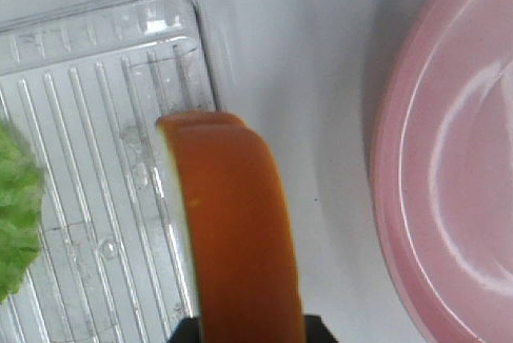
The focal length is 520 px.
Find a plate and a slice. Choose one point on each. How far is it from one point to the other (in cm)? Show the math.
Plate: pixel (477, 170), depth ≈ 21.2 cm
Slice: pixel (232, 192), depth ≈ 9.7 cm
Difference across the image ≈ 9.7 cm
Depth difference = 21.2 − 9.7 = 11.5 cm
Total distance = √(difference across the image² + depth difference²) = √(9.7² + 11.5²) = 15.0 cm
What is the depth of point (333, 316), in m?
0.231
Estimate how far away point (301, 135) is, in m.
0.218
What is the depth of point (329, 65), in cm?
21.2
